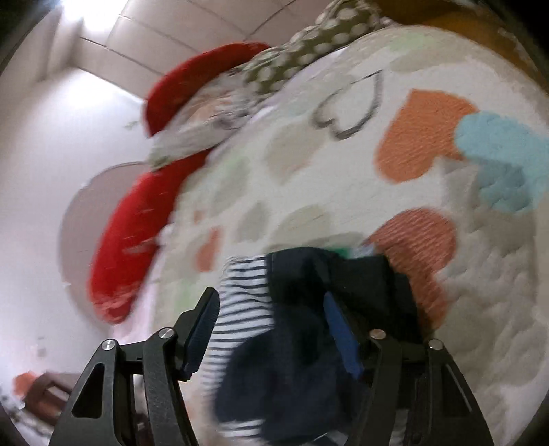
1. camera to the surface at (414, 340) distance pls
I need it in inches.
About 3.4 inches.
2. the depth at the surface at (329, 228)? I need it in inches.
About 6.9 inches.
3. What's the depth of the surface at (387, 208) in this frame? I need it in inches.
About 5.5 inches.
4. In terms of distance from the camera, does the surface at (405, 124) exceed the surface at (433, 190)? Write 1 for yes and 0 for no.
1
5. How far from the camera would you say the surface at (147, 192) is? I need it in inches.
About 25.1 inches.
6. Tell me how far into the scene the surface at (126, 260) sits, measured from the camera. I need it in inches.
About 26.2 inches.
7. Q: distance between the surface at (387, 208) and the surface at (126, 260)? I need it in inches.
About 32.9 inches.
